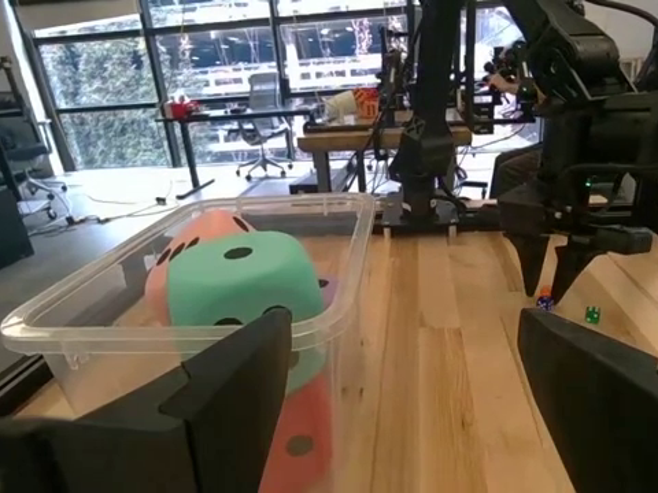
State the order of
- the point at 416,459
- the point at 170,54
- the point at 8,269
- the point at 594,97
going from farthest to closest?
the point at 170,54, the point at 8,269, the point at 594,97, the point at 416,459

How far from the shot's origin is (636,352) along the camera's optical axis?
7.5 cm

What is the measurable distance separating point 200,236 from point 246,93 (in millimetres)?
4208

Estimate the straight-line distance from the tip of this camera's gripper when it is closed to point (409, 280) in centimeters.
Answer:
47.9

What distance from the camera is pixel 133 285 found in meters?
0.327

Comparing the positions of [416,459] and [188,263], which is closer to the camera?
[188,263]

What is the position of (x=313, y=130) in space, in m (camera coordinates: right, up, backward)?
(-0.065, 0.528, -2.045)

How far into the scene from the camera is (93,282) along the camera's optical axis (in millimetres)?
302

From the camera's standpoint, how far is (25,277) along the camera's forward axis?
3.043 m

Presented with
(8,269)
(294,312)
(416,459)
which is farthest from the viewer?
(8,269)

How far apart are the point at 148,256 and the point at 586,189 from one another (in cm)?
40.8

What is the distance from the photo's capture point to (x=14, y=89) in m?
3.778

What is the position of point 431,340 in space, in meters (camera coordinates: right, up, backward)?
(0.105, -0.096, -0.445)

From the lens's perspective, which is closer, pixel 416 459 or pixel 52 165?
pixel 416 459

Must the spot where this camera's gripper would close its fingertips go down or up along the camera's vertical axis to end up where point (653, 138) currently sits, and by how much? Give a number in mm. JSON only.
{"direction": "up", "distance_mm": 114}

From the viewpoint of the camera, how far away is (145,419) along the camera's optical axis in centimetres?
5.9

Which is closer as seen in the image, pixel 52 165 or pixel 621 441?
pixel 621 441

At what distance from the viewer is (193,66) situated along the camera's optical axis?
4.229 meters

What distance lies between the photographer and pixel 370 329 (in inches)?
18.82

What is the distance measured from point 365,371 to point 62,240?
3.935m

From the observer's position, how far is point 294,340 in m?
0.207

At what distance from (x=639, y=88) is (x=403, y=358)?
21.38 inches

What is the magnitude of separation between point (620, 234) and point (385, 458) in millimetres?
290

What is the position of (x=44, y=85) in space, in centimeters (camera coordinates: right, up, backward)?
(-276.2, 157.4, -458.9)

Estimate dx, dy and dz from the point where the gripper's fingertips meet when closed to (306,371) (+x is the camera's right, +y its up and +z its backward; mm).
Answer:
(-32, -49, -137)

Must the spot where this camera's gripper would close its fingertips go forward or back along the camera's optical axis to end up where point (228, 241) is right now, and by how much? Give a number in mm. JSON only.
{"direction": "forward", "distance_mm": 173}

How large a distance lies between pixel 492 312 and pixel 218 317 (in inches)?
13.59
